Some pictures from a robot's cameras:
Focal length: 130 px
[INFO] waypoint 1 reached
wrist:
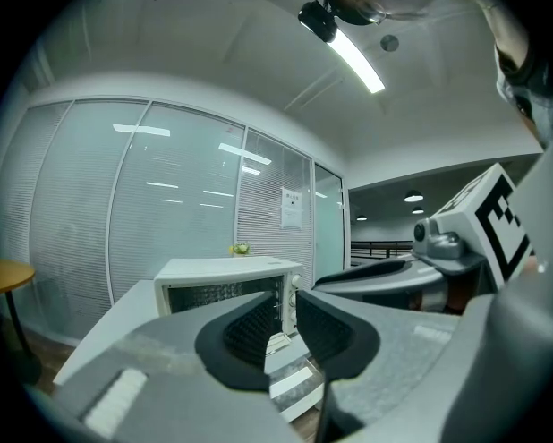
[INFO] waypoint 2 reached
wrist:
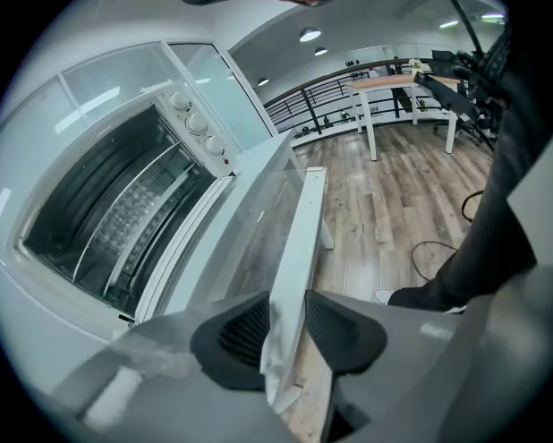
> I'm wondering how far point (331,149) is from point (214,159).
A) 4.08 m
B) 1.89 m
B) 1.89 m
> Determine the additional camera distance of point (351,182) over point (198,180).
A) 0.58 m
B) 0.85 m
B) 0.85 m
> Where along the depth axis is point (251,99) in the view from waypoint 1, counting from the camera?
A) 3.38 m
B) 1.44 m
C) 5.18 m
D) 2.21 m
B) 1.44 m
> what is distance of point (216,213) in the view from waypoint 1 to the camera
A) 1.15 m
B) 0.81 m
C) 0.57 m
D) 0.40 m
A) 1.15 m
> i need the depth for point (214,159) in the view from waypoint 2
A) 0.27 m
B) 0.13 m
A) 0.27 m
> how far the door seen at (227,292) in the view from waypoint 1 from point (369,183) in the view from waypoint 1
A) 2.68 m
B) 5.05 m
A) 2.68 m
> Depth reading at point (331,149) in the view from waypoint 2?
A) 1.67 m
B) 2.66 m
A) 1.67 m
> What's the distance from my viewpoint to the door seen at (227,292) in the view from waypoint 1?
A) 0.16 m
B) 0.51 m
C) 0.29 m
B) 0.51 m
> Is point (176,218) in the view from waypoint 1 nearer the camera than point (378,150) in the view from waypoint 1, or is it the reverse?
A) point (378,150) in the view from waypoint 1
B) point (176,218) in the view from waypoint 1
B) point (176,218) in the view from waypoint 1
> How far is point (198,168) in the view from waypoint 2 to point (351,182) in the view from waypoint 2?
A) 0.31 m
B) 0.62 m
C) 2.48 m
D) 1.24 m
D) 1.24 m
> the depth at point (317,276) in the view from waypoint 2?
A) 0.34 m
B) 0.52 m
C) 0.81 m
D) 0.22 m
C) 0.81 m
